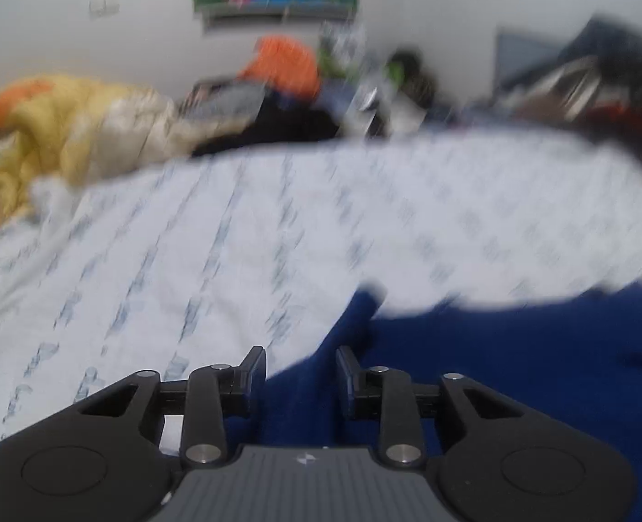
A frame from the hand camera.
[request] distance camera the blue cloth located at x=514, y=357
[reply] 17.8cm.
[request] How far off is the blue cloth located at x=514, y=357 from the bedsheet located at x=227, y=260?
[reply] 23.9cm.
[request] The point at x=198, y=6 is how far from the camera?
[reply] 151.4cm.
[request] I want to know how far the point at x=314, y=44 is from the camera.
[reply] 199.5cm.
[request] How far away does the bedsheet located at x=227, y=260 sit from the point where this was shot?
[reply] 29.4cm.
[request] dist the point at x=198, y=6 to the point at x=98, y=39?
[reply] 62.8cm.
